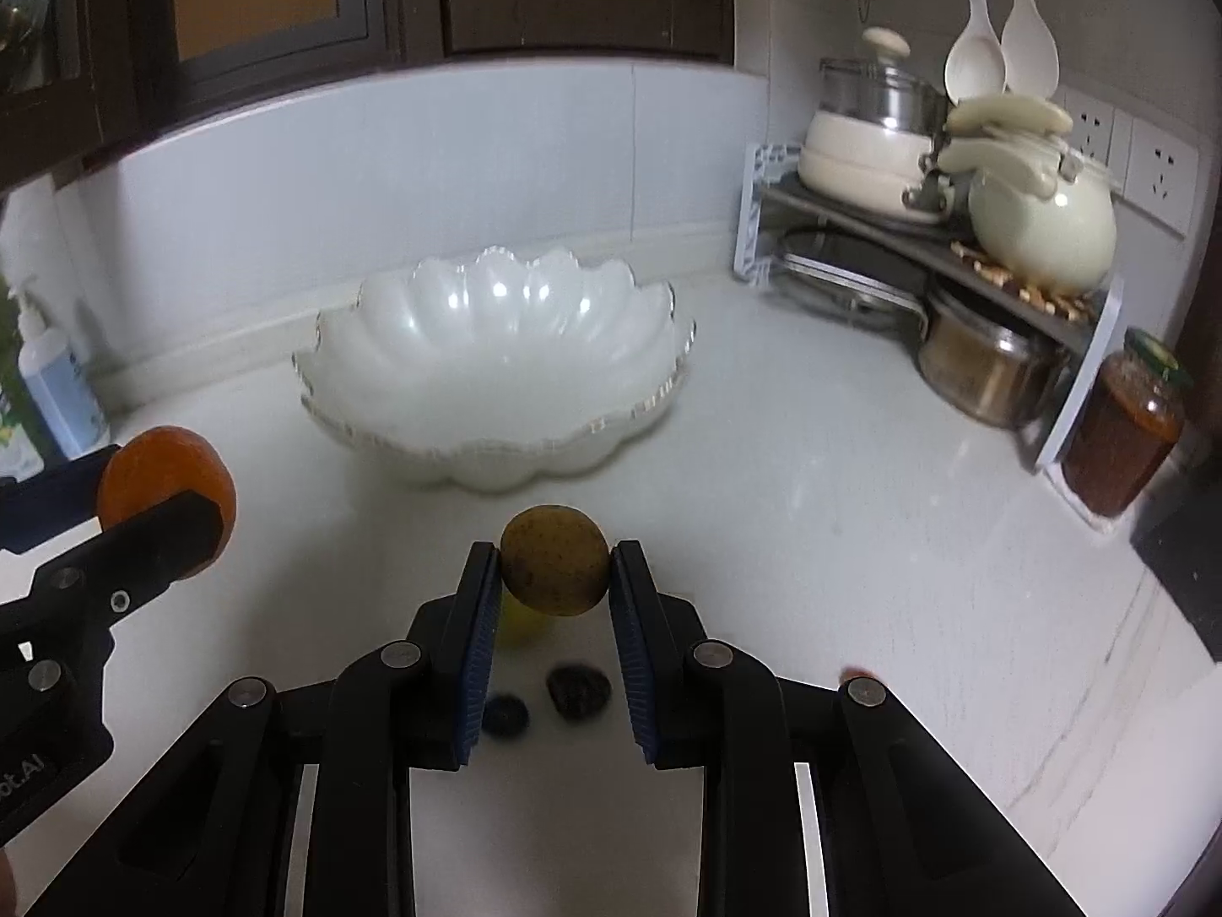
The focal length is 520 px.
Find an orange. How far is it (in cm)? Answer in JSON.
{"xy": [162, 475], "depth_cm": 9.8}
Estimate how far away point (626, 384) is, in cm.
37.0
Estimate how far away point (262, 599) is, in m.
0.252
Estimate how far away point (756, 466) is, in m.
0.327
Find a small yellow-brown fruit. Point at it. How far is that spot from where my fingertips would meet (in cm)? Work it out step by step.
Where the fingertips would meet: pixel (559, 558), depth ≈ 12.9 cm
Small yellow-brown fruit: pixel (554, 558), depth ≈ 10.3 cm
Forward = object depth - fingertip depth = 10.3 - 12.9 = -2.6 cm
Right of the fingertips ≈ -0.1 cm
Down from the fingertips ≈ -0.7 cm
Total distance = √(forward² + right² + down²) = √((-2.6)² + (-0.1)² + (-0.7)²) = 2.7 cm
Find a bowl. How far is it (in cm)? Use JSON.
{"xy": [497, 368], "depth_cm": 41.8}
